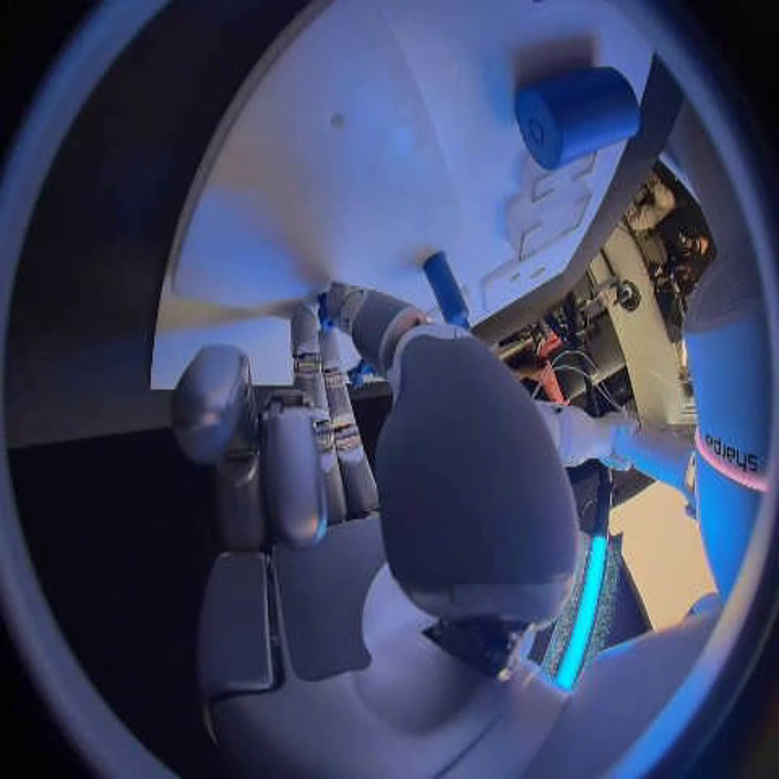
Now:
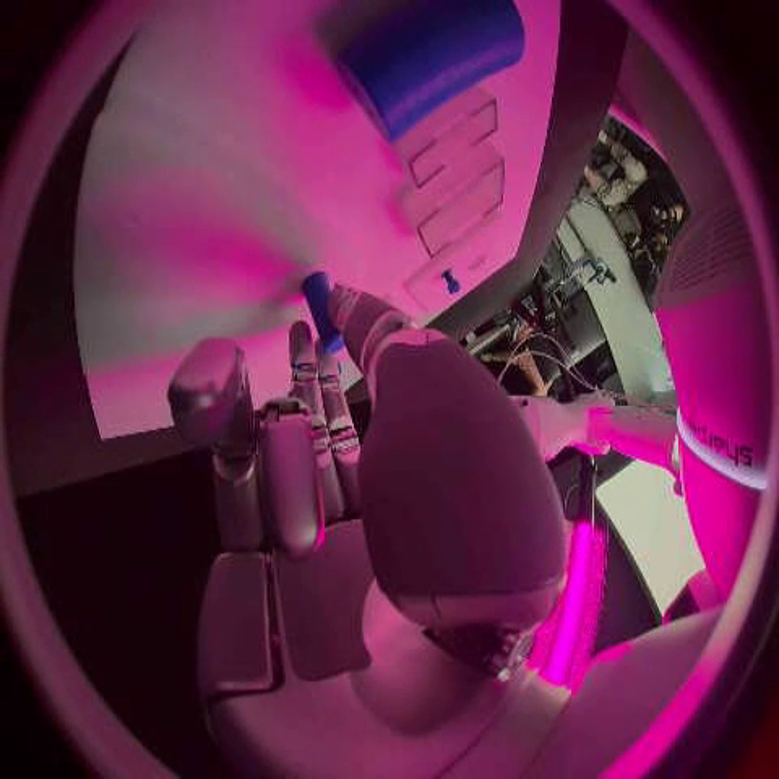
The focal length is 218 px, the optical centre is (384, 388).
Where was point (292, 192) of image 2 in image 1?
[452, 171]
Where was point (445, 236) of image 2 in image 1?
[534, 245]
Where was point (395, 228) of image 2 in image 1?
[497, 228]
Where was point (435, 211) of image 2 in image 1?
[538, 224]
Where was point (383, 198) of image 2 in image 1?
[502, 202]
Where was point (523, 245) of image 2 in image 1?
[571, 263]
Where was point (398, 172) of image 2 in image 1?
[516, 184]
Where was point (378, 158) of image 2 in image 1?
[513, 168]
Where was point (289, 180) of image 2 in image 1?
[455, 161]
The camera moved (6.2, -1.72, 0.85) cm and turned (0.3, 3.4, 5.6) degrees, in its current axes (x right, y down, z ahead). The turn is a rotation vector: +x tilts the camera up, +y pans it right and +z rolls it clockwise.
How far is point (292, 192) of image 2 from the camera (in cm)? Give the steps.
Same point in image 1: (452, 171)
Lens distortion: too large to triangulate
Depth by eye ≈ 7.9 cm
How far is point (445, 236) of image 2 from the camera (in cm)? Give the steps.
Same point in image 1: (534, 245)
Lens distortion: too large to triangulate
Depth by eye ≈ 13.8 cm
